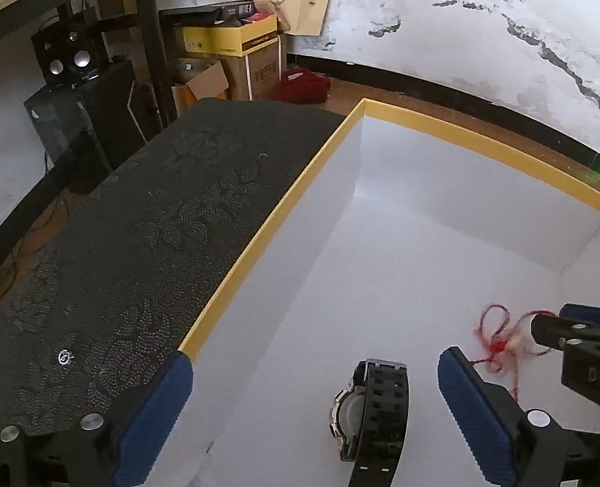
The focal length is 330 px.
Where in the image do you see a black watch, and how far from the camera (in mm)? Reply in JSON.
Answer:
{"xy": [373, 424], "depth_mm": 139}

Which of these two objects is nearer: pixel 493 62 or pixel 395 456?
pixel 395 456

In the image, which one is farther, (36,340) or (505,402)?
(36,340)

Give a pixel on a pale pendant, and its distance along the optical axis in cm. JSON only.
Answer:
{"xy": [516, 344], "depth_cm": 21.8}

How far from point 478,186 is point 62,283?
392mm

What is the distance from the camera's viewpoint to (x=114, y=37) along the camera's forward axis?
0.869 m

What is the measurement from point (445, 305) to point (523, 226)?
106mm

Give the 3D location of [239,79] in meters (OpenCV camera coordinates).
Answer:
(-0.224, -0.603, 1.095)

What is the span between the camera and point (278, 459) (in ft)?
0.582

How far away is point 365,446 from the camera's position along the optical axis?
5.29 inches

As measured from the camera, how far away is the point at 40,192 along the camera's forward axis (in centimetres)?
91.9

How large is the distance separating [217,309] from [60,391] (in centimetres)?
19.4

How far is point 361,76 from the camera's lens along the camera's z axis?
1.417 m

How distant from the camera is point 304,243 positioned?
8.86 inches

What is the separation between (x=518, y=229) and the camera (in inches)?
9.91

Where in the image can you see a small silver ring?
(64,357)

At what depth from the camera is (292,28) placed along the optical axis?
1.168m

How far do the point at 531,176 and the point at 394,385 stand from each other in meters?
0.195

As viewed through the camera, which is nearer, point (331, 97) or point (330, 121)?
point (330, 121)

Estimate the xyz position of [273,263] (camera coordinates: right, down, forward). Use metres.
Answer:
(-0.015, 0.011, 0.183)
